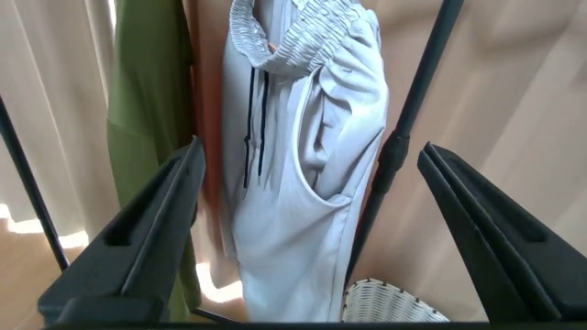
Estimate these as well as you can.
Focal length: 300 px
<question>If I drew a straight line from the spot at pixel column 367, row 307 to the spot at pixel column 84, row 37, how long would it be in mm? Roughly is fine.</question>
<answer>846 mm</answer>
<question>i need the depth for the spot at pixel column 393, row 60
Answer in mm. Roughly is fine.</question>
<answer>541 mm</answer>
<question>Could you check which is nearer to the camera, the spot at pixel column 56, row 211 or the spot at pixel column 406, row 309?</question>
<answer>the spot at pixel column 406, row 309</answer>
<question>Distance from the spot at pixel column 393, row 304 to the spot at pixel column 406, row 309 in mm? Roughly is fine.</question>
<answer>32 mm</answer>
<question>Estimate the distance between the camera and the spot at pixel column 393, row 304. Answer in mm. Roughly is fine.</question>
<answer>718 mm</answer>
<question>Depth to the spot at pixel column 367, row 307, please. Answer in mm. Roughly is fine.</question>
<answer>742 mm</answer>
